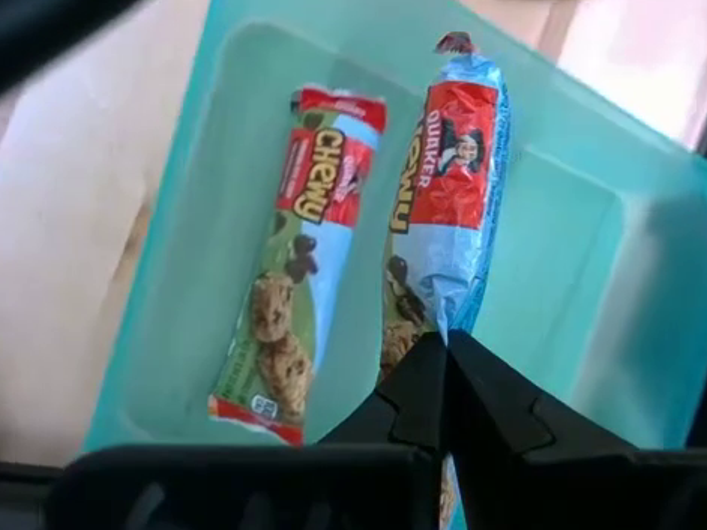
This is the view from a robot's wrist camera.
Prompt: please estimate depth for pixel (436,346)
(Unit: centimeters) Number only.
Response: 9

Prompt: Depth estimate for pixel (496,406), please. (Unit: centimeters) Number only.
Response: 7

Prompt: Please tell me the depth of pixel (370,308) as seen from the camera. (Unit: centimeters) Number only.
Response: 23

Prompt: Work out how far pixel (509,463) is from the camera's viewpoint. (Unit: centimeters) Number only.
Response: 6

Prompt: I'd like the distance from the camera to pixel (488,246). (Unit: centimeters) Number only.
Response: 12

